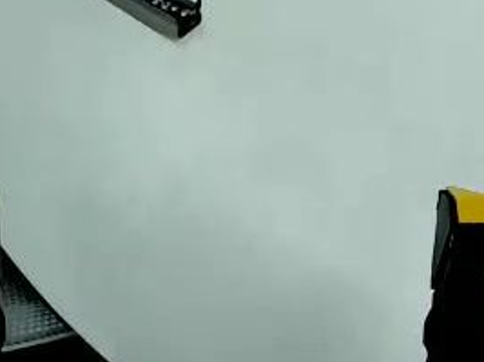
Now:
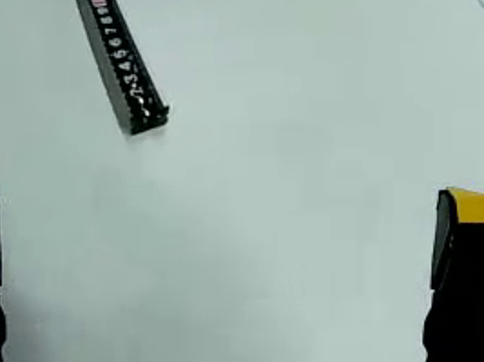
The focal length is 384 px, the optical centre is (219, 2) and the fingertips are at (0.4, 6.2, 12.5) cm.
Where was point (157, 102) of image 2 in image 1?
[188, 2]
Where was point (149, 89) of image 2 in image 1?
out of view
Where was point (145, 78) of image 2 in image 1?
out of view
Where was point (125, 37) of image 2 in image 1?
out of view
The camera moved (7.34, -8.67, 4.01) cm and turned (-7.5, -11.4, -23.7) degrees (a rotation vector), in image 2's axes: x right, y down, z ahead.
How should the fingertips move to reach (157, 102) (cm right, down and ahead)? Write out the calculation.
In image 1: (188, 2)
Lens distortion: small
With the camera's turn undone = (188, 2) rotated by (7.5, 11.4, 23.7) degrees = (276, -44)
Shift in y = -44 - 102 = -146 px
Pixels from centre = -44 - 2 = -46 px
Depth = (focal length * move down - pixels from centre * move ahead) / shift = (384 * (-8.67) - (-46) * 4.01) / (-146) = (-3329.28 - (-184.46)) / (-146) = -3144.82 / (-146) = 21.5 cm
Right of the camera ~ -3.6 cm
Down from the camera ~ 5.8 cm
From the fingertips = (right, down, depth) - fingertips = (-3.6, 5.8, 21.5) - (0.4, 6.2, 12.5) = (-4.0, -0.4, 9.0) cm
Between the fingers? no
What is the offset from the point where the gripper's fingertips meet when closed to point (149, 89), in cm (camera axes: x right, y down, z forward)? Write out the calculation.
In image 1: out of view, so can't triangulate
Depth by eye ~ 22.7 cm
Right of the camera ~ -4.3 cm
Down from the camera ~ 5.3 cm
From the fingertips = (right, down, depth) - fingertips = (-4.3, 5.3, 22.7) - (0.4, 6.2, 12.5) = (-4.7, -0.9, 10.2) cm
Between the fingers? no
